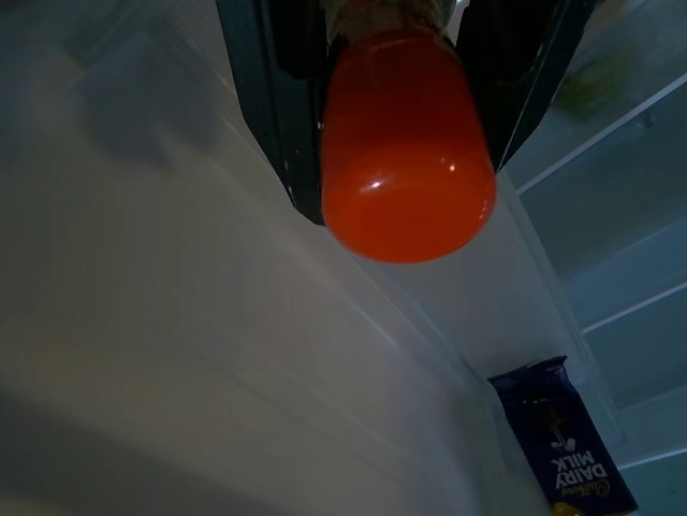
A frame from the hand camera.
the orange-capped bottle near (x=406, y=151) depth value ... 6.2 cm.
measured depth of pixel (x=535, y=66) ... 6.8 cm.
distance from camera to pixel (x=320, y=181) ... 7.4 cm.
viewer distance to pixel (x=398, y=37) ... 6.9 cm.
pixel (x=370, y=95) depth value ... 6.5 cm.
